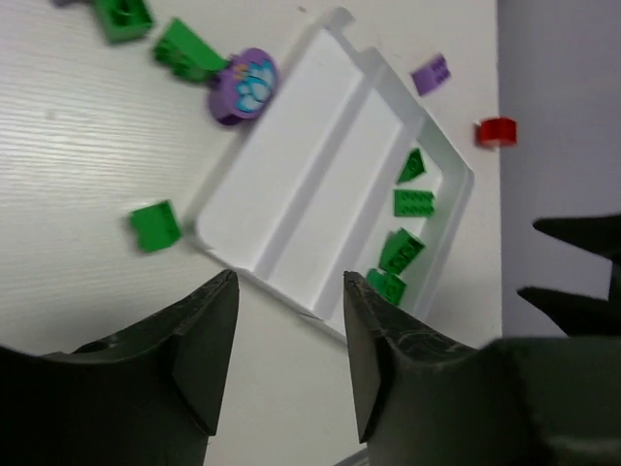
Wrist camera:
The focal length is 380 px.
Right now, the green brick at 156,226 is one hundred fifty-six millimetres from the gripper tips.
